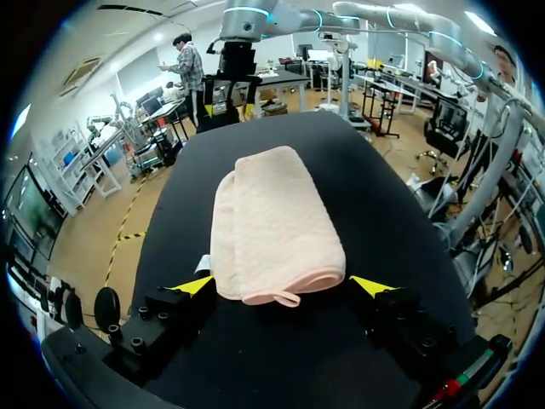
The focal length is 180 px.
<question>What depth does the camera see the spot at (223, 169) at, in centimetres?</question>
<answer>~48.7 centimetres</answer>
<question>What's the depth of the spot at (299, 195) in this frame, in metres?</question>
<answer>~0.333 metres</answer>
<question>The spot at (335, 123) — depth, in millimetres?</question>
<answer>~627 millimetres</answer>
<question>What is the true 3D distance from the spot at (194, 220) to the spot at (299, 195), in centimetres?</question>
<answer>~23.7 centimetres</answer>
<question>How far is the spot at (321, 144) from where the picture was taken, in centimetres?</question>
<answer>~52.3 centimetres</answer>
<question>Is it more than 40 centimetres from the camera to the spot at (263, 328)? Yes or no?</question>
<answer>no</answer>
